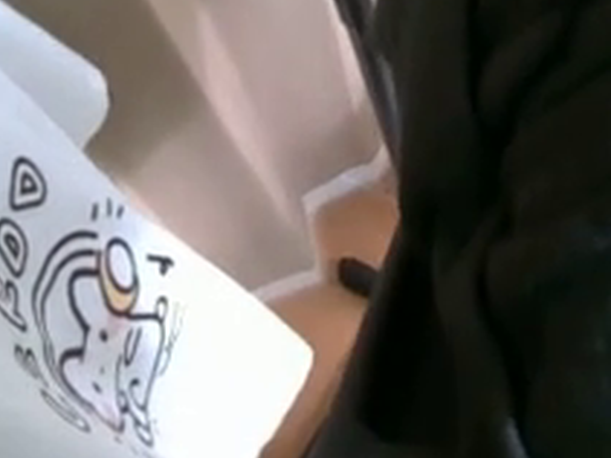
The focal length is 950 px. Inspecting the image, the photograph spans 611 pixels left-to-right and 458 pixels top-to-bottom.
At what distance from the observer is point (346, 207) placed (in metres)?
1.505

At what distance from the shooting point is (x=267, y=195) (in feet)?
4.154

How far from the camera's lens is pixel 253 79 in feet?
3.736

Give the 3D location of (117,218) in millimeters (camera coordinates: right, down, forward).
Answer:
(-122, -7, 664)

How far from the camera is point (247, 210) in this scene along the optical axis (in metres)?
1.253

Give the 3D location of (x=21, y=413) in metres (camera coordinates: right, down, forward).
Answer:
(-0.131, 0.087, 0.478)

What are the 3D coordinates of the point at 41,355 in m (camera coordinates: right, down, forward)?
(-0.147, 0.072, 0.579)

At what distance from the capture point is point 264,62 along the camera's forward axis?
1.135 m

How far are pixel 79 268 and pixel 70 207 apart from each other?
4.0cm

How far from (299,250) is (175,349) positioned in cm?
65.8

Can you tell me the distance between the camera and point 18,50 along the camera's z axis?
633mm

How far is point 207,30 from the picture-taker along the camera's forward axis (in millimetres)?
997

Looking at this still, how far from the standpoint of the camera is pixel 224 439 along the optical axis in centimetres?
90.6

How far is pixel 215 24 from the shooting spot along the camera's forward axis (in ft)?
3.293
